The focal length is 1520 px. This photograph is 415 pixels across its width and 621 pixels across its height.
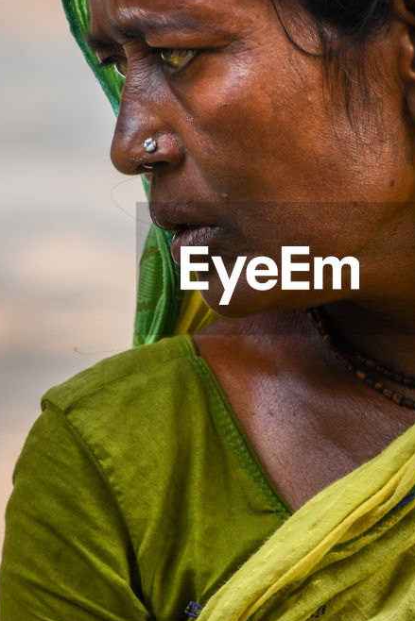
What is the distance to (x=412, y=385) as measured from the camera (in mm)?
1624

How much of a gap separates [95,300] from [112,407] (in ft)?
14.1

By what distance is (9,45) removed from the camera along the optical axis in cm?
892

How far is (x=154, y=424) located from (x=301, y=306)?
20cm

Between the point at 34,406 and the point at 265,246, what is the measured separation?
365 centimetres

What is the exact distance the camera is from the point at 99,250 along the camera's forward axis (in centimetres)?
632

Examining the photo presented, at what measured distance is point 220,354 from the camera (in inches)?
64.0

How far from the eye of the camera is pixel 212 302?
1.54 metres

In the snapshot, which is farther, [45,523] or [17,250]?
[17,250]

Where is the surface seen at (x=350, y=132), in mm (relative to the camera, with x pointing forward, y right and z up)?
(1451, 137, 171)

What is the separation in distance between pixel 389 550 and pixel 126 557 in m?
0.26

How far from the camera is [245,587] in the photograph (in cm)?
145

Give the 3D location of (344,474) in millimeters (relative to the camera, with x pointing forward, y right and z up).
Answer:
(1566, 141, -169)

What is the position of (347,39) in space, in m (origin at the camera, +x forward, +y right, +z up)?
(1.43, 0.13, 0.26)

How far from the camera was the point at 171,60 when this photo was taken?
4.76 ft

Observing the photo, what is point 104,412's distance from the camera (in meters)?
1.54

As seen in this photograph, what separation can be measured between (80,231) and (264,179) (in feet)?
16.8

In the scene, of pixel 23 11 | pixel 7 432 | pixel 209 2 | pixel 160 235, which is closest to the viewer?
pixel 209 2

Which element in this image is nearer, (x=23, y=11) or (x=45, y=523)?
(x=45, y=523)

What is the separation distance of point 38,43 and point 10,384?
412cm

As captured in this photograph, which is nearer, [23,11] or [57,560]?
[57,560]

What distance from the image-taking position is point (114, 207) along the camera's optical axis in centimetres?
675

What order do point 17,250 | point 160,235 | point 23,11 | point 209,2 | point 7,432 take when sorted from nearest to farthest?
point 209,2
point 160,235
point 7,432
point 17,250
point 23,11
